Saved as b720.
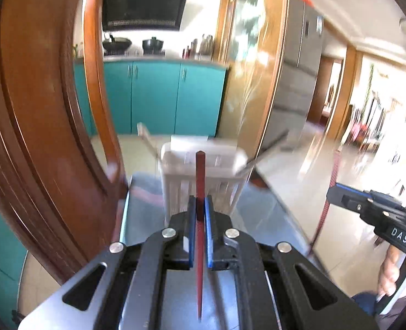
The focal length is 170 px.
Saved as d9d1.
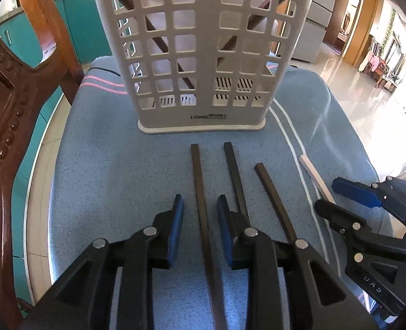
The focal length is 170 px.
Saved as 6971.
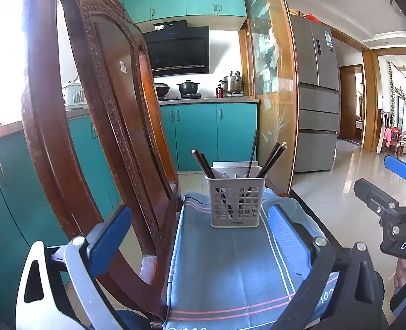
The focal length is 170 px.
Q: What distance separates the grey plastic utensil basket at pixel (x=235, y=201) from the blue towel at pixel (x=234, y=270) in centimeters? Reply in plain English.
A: About 17.3 centimetres.
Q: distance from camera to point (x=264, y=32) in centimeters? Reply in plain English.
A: Point (x=264, y=32) sits about 113.3 centimetres away.
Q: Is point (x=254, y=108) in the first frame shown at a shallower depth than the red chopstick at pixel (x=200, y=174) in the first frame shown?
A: No.
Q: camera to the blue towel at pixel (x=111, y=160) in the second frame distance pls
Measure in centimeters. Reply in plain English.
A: 13.8 centimetres or so.
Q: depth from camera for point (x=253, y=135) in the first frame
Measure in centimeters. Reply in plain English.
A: Approximately 107.8 centimetres.
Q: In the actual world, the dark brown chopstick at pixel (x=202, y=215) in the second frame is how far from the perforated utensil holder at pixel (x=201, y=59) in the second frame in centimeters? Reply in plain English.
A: Just about 11.1 centimetres.
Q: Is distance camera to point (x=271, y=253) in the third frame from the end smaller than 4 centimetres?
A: No.
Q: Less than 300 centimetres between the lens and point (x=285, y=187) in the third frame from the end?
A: Yes.
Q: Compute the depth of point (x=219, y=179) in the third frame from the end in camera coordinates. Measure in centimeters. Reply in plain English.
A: Roughly 25.7 centimetres.
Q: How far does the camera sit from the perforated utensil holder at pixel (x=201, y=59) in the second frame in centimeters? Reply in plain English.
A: 9.7 centimetres or so.
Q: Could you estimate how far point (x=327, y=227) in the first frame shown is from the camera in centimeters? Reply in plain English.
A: It's about 110.2 centimetres away.
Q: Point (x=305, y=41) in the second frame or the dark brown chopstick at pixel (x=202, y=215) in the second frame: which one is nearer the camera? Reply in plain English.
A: The dark brown chopstick at pixel (x=202, y=215) in the second frame, I think.
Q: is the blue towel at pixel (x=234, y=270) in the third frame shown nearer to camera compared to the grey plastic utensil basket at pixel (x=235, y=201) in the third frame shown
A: Yes.
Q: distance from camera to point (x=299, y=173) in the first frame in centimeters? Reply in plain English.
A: I'd say 155.2 centimetres.
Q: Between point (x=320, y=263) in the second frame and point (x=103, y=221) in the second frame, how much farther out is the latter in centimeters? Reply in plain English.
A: That's about 6.0 centimetres.
